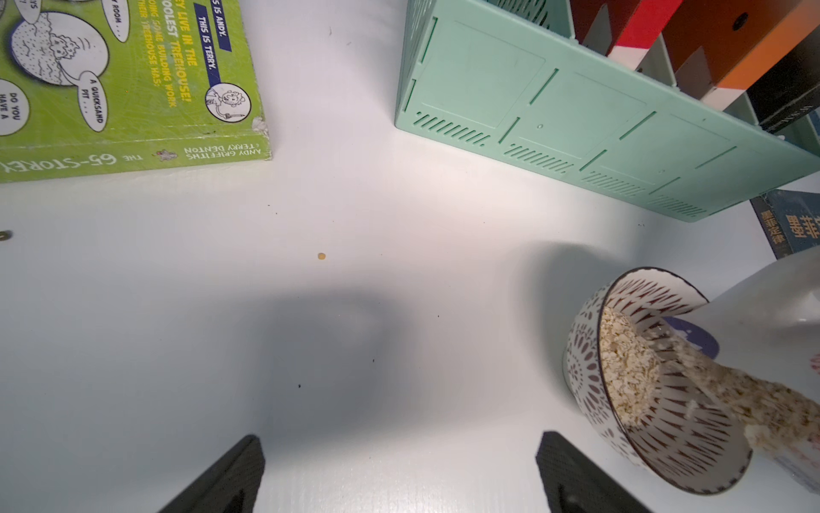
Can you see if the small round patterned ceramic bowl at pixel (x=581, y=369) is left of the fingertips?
No
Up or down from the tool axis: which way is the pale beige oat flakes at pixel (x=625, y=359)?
down
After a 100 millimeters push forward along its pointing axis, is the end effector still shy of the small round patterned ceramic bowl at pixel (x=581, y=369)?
No
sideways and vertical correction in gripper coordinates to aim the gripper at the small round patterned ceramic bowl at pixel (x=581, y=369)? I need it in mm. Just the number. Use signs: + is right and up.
[105, -33]
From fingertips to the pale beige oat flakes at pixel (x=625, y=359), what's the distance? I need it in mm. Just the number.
187
